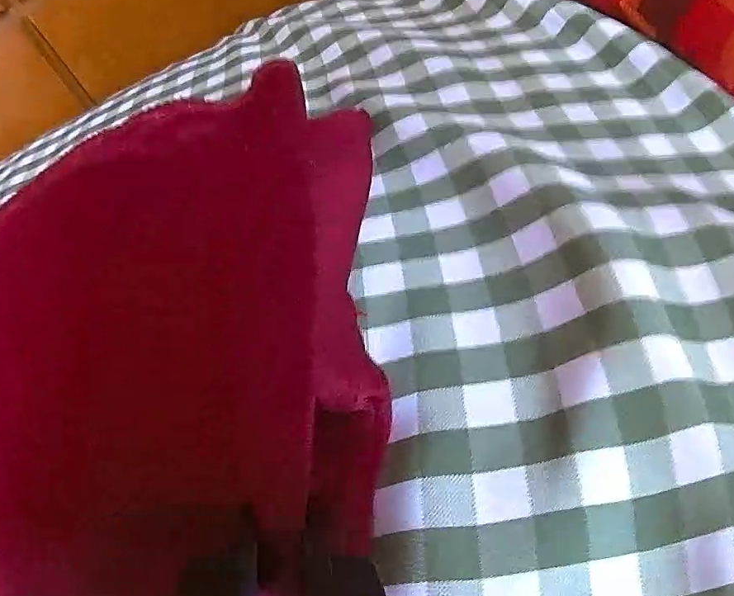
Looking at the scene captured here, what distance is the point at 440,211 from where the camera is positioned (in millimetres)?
211

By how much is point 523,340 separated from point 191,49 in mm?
489

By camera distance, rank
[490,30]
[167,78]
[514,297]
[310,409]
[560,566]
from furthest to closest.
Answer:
[167,78]
[490,30]
[514,297]
[310,409]
[560,566]

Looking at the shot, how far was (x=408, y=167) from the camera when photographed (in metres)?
0.23

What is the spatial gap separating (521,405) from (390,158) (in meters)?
0.14

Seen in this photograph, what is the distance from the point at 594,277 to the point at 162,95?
1.180 feet

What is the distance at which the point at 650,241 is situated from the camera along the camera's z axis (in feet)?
0.55

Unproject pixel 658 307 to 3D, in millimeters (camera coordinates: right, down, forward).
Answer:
(96, -1, 149)

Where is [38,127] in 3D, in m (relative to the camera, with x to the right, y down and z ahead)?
(-0.373, -0.225, 0.497)

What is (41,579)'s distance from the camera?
0.422ft

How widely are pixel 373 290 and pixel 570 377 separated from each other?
3.12 inches

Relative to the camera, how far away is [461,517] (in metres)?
0.13

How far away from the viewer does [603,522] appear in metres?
0.12

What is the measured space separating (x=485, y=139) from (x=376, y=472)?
0.518ft

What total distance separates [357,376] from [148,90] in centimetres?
36.8

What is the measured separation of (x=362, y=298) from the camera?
0.623 feet

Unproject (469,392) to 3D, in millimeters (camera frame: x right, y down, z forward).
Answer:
(32, 28, 152)

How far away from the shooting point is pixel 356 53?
0.32 meters

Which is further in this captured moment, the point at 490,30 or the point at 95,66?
the point at 95,66

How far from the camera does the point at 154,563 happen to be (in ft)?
0.41

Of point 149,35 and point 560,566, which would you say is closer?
point 560,566

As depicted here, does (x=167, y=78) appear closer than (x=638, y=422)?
No

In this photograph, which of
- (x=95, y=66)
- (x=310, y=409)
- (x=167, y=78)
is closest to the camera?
(x=310, y=409)
